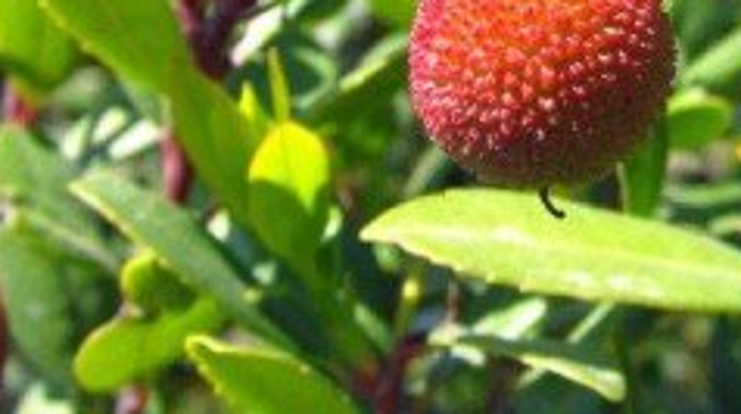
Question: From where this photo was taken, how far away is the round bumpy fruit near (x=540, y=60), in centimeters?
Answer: Approximately 22.1 cm.

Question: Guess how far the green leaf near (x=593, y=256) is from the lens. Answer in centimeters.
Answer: About 24.7 cm.

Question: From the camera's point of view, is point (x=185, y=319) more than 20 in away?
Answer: no

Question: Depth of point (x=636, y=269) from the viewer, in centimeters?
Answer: 24.8 cm or so.

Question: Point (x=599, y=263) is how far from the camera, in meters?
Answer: About 0.246 m from the camera.

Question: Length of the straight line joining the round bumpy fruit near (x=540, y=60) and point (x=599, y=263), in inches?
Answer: Straight line: 1.3 in.

